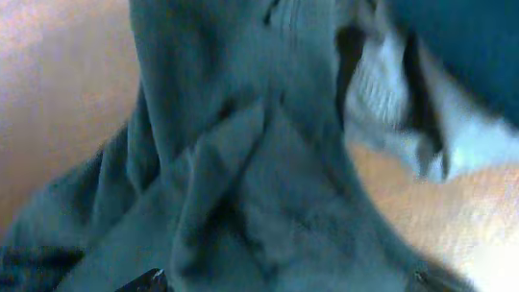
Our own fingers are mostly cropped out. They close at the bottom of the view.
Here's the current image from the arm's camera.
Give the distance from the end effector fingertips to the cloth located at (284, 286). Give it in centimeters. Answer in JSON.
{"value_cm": 6.5}
